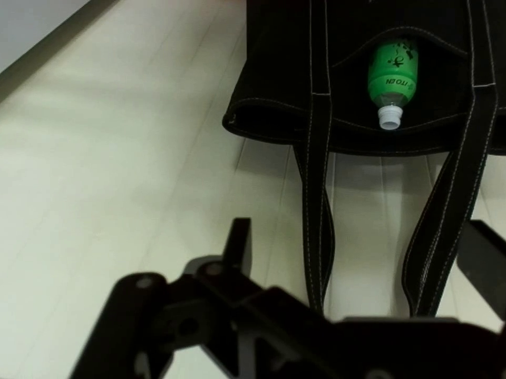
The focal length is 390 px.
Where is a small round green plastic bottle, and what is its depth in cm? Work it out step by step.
Location: (393, 74)
Edges: (390, 130), (394, 39)
Apparent span = √((394 − 390)² + (130 − 39)²) = 91 px
True span ≈ 12.0 cm
Distance = focal length × true span / apparent span = 390 × 12.0 / 91 = 51.4 cm
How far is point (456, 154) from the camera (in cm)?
46.7
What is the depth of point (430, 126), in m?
0.510
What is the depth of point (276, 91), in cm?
51.3
